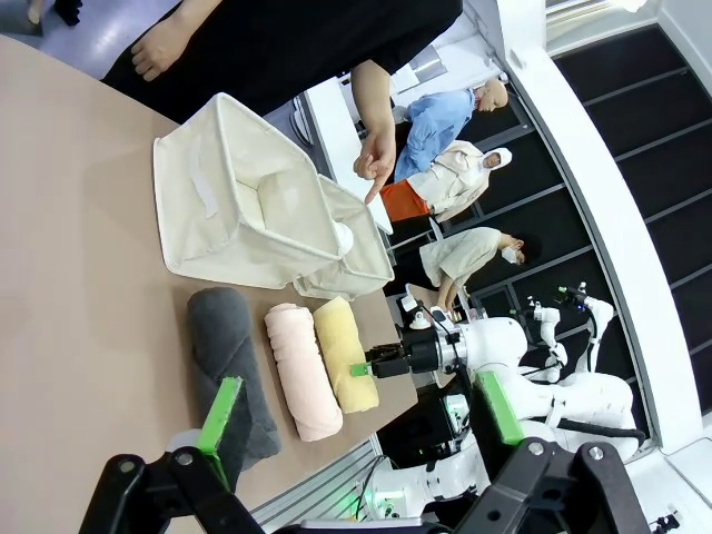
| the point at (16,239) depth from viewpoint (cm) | 28.5 |
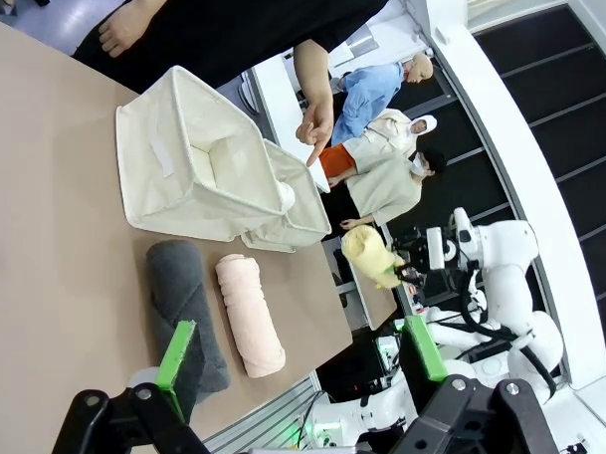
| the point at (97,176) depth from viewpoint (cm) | 44.4 |
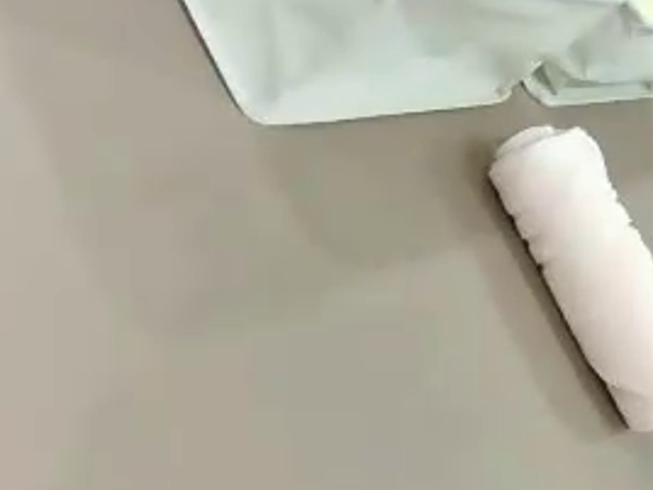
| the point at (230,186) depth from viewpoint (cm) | 44.9 |
